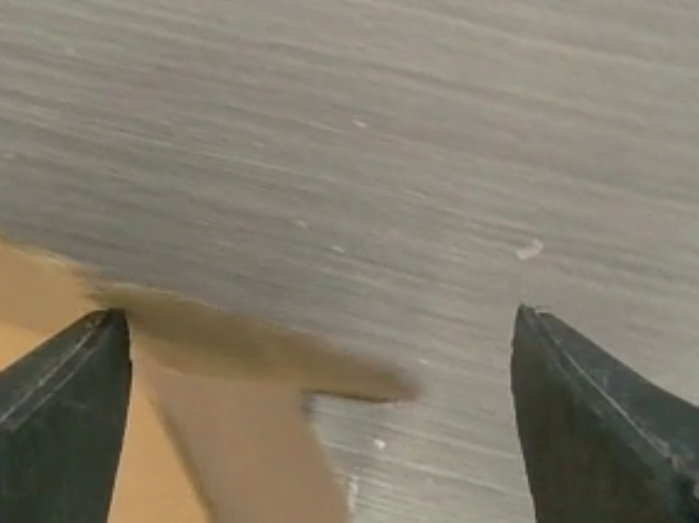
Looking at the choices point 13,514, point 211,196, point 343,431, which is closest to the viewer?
point 13,514

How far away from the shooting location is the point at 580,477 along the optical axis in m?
0.113

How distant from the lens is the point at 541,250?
45.0 cm

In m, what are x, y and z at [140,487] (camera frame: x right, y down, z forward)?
(-0.092, 0.099, 0.426)

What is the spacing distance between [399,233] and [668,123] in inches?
5.56

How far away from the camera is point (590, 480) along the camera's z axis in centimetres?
10.8

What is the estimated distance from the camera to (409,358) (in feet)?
1.439

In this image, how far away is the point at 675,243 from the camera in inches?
17.66

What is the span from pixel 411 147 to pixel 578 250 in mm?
92

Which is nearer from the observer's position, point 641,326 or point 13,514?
point 13,514

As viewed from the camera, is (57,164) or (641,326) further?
(57,164)

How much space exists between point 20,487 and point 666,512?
0.208 ft

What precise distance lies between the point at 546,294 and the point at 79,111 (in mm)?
246

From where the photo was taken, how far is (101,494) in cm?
13.5

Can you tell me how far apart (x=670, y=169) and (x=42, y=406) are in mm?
402

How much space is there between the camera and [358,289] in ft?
1.470

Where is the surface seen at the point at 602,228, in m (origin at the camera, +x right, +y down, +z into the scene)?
(0.118, -0.016, 0.451)

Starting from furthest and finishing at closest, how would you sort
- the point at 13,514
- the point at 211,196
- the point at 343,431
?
the point at 211,196 > the point at 343,431 > the point at 13,514

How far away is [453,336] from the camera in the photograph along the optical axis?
0.441 m

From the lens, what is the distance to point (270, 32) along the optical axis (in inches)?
19.09

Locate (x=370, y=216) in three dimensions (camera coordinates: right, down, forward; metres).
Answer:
(0.010, -0.022, 0.457)

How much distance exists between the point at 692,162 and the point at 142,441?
0.287m
